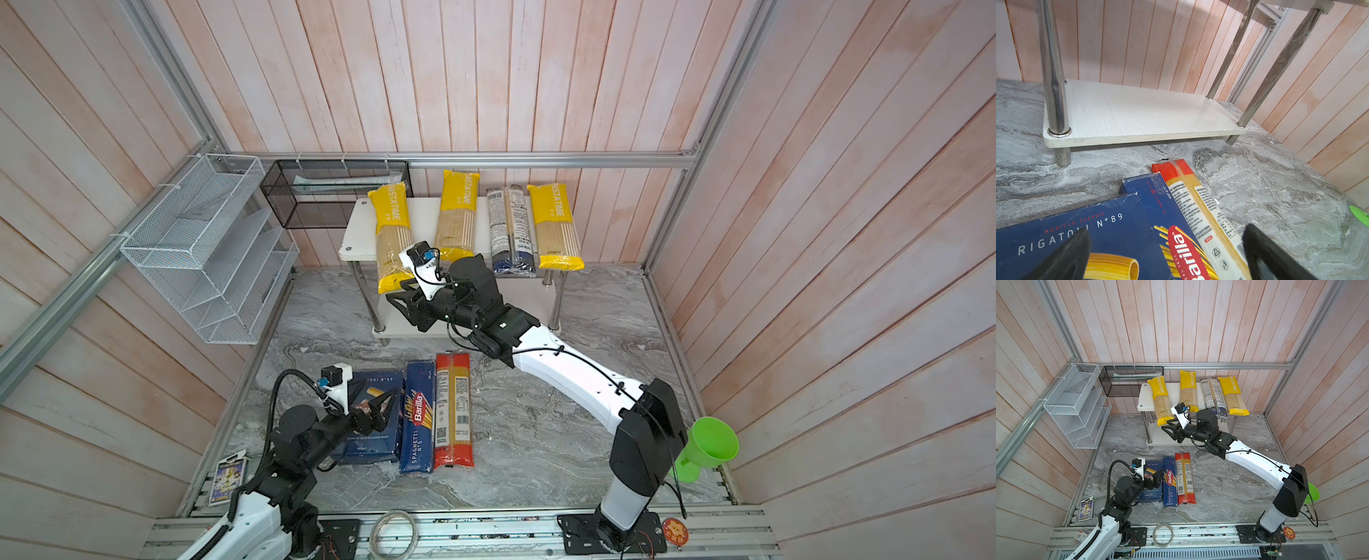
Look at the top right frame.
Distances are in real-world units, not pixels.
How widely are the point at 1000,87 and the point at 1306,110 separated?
1008 mm

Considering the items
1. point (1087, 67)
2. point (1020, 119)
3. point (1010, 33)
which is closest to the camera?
point (1020, 119)

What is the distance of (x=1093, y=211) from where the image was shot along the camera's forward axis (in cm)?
15.6

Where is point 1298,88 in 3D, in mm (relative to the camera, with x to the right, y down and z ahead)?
(485, -199, 725)

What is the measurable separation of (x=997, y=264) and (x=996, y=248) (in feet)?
0.039

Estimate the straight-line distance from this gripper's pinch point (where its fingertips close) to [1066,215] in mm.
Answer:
117

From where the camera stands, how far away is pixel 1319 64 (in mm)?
674

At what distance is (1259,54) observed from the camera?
31.91 inches

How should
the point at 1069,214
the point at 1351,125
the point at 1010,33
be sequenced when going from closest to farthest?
the point at 1069,214 < the point at 1010,33 < the point at 1351,125

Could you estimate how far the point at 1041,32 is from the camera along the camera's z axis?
0.147 metres

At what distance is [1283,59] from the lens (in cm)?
39.6

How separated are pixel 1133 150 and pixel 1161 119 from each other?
91 mm

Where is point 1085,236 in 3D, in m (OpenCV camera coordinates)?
(-0.054, 0.050, 0.080)

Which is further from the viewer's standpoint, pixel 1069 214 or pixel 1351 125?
pixel 1351 125

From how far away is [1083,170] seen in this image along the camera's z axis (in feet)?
0.844

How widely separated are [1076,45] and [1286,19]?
843mm

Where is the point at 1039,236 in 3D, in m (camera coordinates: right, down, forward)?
(-0.126, 0.080, 0.122)

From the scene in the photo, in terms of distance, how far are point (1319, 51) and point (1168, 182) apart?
0.776 m

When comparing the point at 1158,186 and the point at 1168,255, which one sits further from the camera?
the point at 1158,186

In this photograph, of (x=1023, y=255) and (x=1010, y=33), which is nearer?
(x=1023, y=255)

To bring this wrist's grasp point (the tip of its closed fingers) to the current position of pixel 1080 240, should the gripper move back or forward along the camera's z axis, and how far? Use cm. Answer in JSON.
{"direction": "back", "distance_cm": 1.7}

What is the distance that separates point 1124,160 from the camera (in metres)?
0.310

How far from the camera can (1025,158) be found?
0.231 metres

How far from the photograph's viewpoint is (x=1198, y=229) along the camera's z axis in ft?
0.773

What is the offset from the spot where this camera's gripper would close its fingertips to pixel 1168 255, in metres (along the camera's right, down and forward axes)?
(-0.007, 0.076, 0.091)

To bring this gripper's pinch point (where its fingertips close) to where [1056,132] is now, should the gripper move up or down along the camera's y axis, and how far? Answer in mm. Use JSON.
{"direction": "up", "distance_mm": 64}

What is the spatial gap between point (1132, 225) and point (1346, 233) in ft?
1.737
